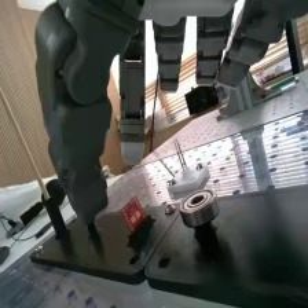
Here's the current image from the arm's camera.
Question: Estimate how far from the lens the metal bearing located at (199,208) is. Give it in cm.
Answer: 10.9 cm

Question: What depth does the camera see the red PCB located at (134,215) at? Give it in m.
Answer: 0.154 m

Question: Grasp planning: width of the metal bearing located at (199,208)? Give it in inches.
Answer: 0.8 in

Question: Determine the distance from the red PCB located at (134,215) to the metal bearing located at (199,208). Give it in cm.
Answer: 6.4 cm

